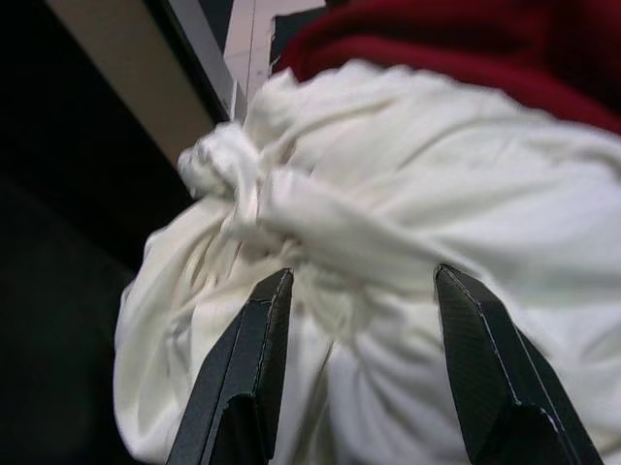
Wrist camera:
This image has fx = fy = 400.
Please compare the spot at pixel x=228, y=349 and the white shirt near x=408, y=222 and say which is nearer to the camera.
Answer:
spot at pixel x=228, y=349
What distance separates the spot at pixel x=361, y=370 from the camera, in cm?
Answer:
12.2
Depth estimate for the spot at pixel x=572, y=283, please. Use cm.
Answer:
11.3
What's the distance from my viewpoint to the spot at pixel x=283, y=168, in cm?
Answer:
15.2
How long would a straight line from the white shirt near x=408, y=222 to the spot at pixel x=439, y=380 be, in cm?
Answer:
4.6
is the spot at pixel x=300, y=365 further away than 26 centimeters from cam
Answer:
no
